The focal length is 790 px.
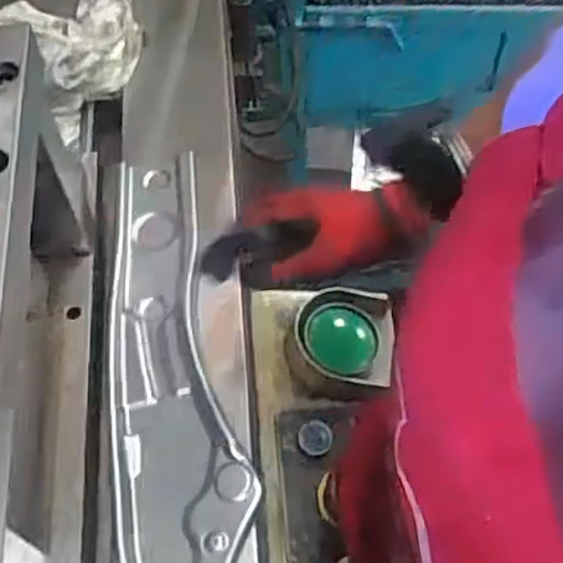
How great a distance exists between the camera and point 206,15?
2.948 ft

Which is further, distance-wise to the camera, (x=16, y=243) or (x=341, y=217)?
(x=16, y=243)

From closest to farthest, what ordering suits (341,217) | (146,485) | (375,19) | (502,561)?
(502,561) < (341,217) < (146,485) < (375,19)

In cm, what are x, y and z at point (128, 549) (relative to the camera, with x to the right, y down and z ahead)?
(-11.4, 20.1, 58.8)

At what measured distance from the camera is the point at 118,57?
2.725 ft

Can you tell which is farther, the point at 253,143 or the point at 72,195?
the point at 253,143

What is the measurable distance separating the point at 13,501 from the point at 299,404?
0.795 feet

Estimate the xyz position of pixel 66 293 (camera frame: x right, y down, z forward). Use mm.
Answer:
(-185, 10, 688)

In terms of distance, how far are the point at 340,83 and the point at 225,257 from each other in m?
0.58

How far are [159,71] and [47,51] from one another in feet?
0.48

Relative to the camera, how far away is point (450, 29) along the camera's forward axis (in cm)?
107.8

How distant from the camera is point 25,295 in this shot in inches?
26.50

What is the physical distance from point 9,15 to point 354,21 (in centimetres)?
45.6

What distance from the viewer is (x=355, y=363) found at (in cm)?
76.7

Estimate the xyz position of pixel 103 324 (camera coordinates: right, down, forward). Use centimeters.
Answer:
(-15.6, 3.8, 70.0)

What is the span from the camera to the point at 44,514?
1.927ft

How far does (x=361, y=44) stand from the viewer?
1.06 metres

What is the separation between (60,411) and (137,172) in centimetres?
25.0

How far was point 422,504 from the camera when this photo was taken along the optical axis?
29.6 centimetres

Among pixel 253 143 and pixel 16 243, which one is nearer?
pixel 16 243

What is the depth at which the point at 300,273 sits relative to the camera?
550 millimetres

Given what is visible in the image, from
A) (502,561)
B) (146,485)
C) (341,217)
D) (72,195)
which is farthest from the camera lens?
(72,195)

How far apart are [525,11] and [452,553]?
3.140 ft
